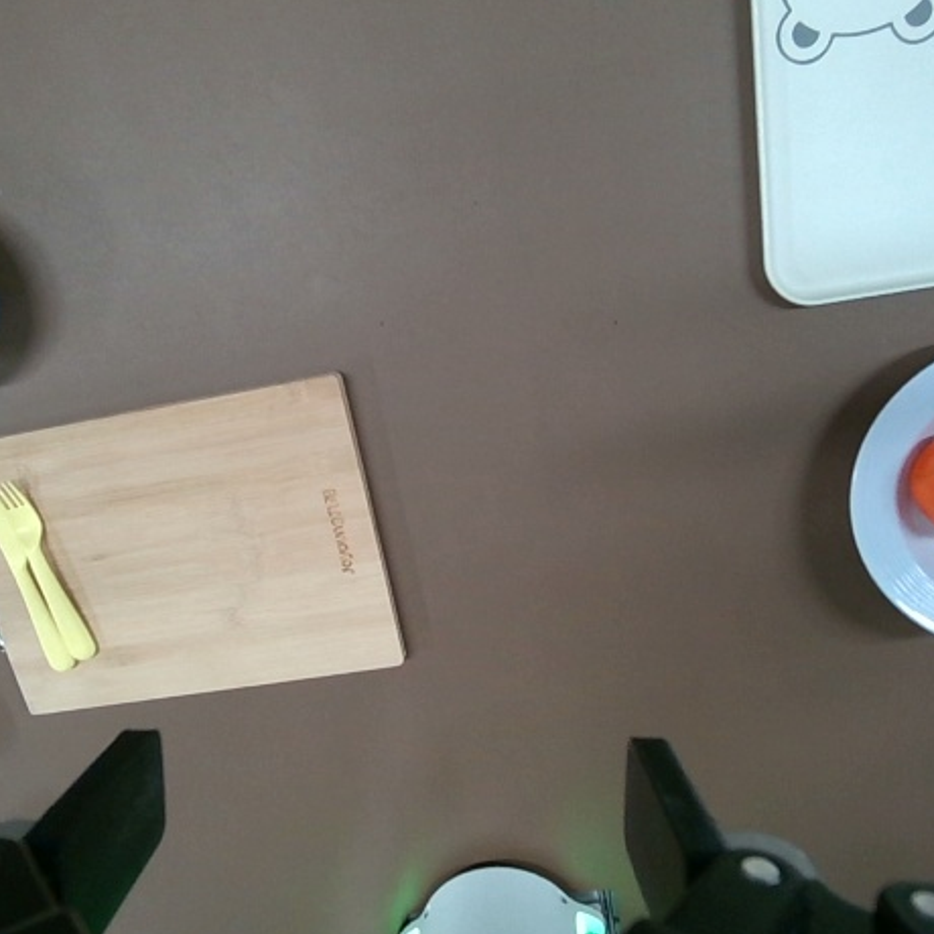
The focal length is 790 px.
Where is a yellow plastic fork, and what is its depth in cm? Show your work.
Pixel: (21, 514)
Endpoints: (5, 481), (89, 657)
Span in the image = sqrt((89 - 5)^2 + (657 - 481)^2) = 195 px
Actual span: about 15.6 cm
Distance = focal length * actual span / span in the image = 790 * 15.6 / 195 = 63.2 cm
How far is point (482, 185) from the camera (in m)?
0.54
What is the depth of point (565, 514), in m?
0.60
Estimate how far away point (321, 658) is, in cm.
63.8
